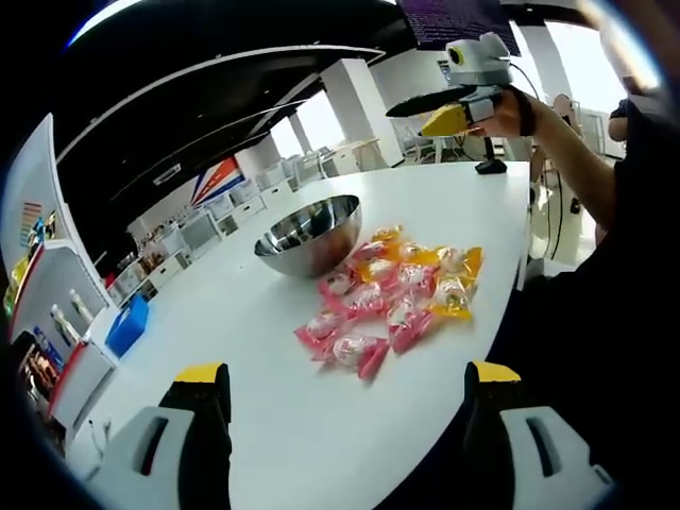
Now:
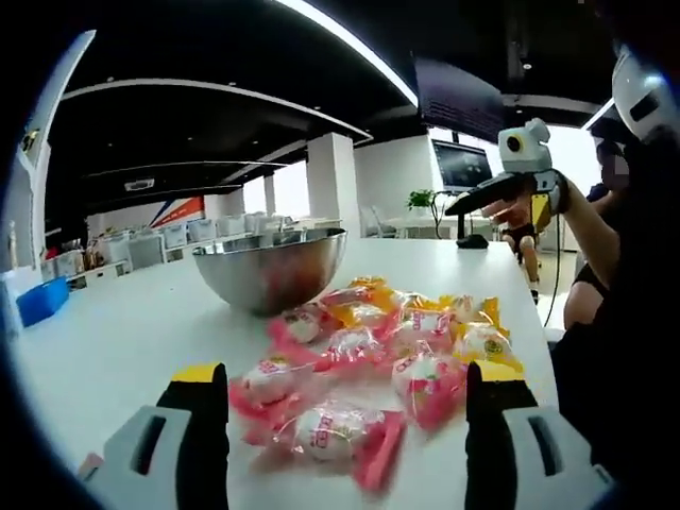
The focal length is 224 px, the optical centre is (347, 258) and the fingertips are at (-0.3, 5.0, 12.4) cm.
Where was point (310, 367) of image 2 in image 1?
[344, 315]
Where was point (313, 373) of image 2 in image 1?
[345, 319]
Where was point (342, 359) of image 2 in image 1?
[360, 310]
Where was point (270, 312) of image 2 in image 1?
[318, 275]
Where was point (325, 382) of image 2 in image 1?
[350, 322]
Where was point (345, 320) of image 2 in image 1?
[365, 276]
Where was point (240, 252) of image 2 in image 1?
[288, 244]
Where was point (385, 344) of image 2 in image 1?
[388, 293]
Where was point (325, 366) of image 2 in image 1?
[351, 315]
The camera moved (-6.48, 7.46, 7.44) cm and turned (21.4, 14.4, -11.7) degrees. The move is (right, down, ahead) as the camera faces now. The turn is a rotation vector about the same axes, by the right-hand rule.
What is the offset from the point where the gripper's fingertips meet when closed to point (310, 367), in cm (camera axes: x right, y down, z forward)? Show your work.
Same point in image 1: (344, 315)
Lens distortion: small
With the camera's turn undone = (344, 315) rotated by (-21.4, -14.4, 11.7) degrees = (255, 415)
Parallax in x = 255 - 310 = -55 px
Pixels from centre = 255 - 347 = -92 px
Depth = (focal length * move right - pixels from centre * move ahead) / parallax = (224 * (-6.48) - (-92) * 7.44) / (-55) = (-1451.52 - (-684.48)) / (-55) = -767.04 / (-55) = 13.9 cm
Right of the camera ≈ -2.5 cm
Down from the camera ≈ 7.4 cm
From the fingertips = (right, down, depth) - fingertips = (-2.5, 7.4, 13.9) - (-0.3, 5.0, 12.4) = (-2.2, 2.4, 1.5) cm
Between the fingers? no
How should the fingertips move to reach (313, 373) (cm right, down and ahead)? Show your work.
Same point in image 1: (345, 319)
Lens distortion: small
With the camera's turn undone = (345, 319) rotated by (-21.4, -14.4, 11.7) degrees = (255, 421)
Parallax in x = 255 - 313 = -58 px
Pixels from centre = 255 - 347 = -92 px
Depth = (focal length * move right - pixels from centre * move ahead) / parallax = (224 * (-6.48) - (-92) * 7.44) / (-58) = (-1451.52 - (-684.48)) / (-58) = -767.04 / (-58) = 13.2 cm
Right of the camera ≈ -2.2 cm
Down from the camera ≈ 7.5 cm
From the fingertips = (right, down, depth) - fingertips = (-2.2, 7.5, 13.2) - (-0.3, 5.0, 12.4) = (-1.9, 2.5, 0.8) cm
Between the fingers? no
